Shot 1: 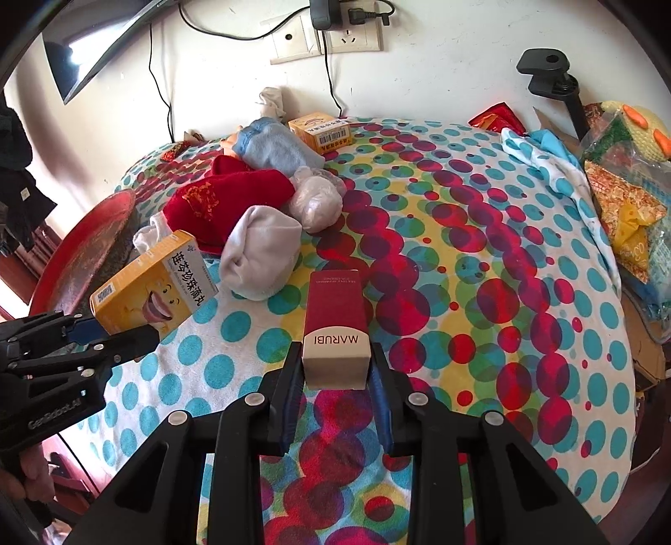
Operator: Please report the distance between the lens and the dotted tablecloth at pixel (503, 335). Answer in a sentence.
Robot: The estimated depth of the dotted tablecloth at pixel (503, 335) from the camera is 12.8 cm.
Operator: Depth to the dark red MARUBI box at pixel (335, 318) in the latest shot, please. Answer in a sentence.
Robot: The dark red MARUBI box at pixel (335, 318) in the latest shot is at a depth of 11.4 cm.
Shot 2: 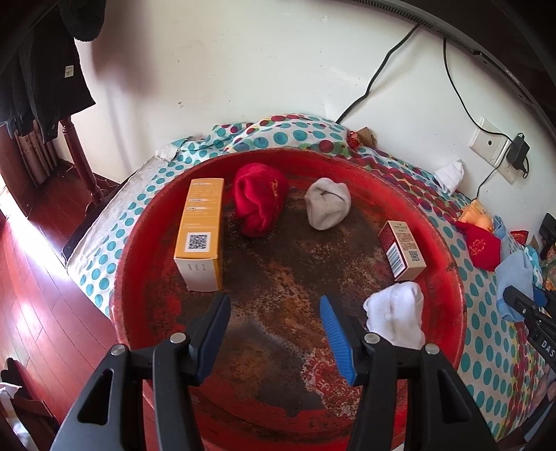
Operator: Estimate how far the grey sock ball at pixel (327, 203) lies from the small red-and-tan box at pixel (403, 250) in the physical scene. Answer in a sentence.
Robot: From the small red-and-tan box at pixel (403, 250) to the grey sock ball at pixel (327, 203) it is 9.5 cm.
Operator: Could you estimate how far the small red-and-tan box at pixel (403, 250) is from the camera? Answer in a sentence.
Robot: The camera is separated from the small red-and-tan box at pixel (403, 250) by 19.2 cm.
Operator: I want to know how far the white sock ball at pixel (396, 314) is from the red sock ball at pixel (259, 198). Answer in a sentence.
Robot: Going straight from the white sock ball at pixel (396, 314) to the red sock ball at pixel (259, 198) covers 13.7 cm.
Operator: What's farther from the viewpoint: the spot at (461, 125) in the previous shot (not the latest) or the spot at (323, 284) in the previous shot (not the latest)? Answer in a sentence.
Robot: When the spot at (461, 125) in the previous shot (not the latest) and the spot at (323, 284) in the previous shot (not the latest) are compared by camera distance, the farther is the spot at (461, 125) in the previous shot (not the latest).
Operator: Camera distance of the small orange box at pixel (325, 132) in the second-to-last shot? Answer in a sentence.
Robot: The depth of the small orange box at pixel (325, 132) in the second-to-last shot is 24.2 cm.
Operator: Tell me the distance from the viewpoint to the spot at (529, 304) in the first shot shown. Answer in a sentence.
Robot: The range from the camera to the spot at (529, 304) in the first shot shown is 13.4 cm.
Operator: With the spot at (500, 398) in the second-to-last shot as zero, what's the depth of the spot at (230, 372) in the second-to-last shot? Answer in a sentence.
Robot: Seen from the camera, the spot at (230, 372) in the second-to-last shot lies further off than the spot at (500, 398) in the second-to-last shot by about 3.5 cm.
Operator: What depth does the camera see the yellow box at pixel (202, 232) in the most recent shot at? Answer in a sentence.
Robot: The yellow box at pixel (202, 232) in the most recent shot sits 14.8 cm from the camera.
